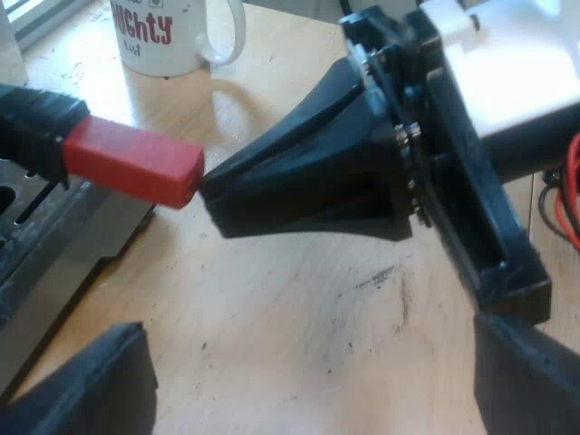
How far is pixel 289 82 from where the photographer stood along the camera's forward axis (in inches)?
19.63

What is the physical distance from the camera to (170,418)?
0.936ft

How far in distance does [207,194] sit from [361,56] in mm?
73

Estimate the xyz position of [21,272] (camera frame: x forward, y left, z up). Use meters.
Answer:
(0.274, 0.136, -0.020)

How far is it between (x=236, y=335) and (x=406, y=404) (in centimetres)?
10.2

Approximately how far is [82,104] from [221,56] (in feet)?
0.988

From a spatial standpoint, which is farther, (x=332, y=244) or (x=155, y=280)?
(x=332, y=244)

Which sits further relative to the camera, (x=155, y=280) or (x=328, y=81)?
(x=155, y=280)

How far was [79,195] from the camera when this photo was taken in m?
0.309

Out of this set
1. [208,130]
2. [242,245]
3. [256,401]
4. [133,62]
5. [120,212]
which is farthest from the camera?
[133,62]

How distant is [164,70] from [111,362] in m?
0.426

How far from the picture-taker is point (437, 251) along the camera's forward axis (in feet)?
1.229

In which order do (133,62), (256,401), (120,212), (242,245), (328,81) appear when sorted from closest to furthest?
(328,81) → (256,401) → (120,212) → (242,245) → (133,62)

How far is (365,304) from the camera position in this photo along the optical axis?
341 millimetres

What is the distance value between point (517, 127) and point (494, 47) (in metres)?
0.025

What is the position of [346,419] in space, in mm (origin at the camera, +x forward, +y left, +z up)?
(292, -26, -99)

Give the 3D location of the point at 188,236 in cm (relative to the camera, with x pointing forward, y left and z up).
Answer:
(36.8, 7.3, -0.3)

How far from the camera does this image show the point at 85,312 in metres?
0.323

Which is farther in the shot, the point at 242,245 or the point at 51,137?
the point at 242,245

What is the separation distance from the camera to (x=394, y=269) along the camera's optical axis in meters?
0.362

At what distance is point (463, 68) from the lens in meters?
0.163

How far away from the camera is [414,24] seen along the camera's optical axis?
0.171 metres

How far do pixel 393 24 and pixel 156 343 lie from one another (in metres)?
0.216
